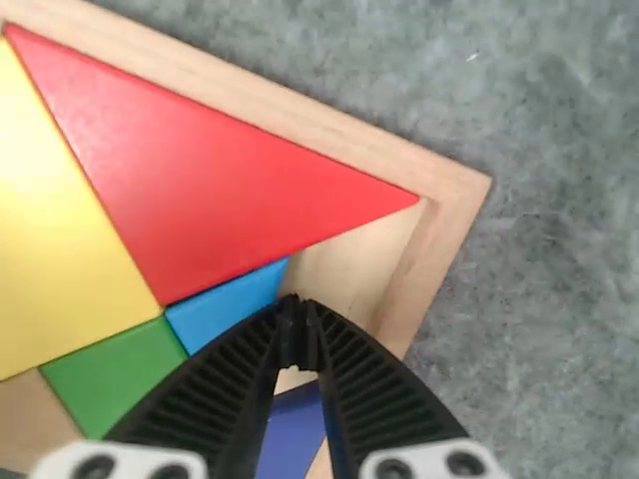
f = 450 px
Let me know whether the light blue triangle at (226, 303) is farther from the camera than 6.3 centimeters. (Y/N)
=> Y
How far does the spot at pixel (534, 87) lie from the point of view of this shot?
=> About 11.0 centimeters
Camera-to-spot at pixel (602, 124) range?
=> About 11.3 centimeters
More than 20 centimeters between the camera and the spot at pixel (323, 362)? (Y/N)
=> N
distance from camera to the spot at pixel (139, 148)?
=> About 10.0 centimeters
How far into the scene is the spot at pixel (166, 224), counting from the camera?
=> About 10.5 centimeters
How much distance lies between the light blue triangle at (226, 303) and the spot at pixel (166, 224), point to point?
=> About 2.4 centimeters
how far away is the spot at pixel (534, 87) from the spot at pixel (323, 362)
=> About 8.3 centimeters
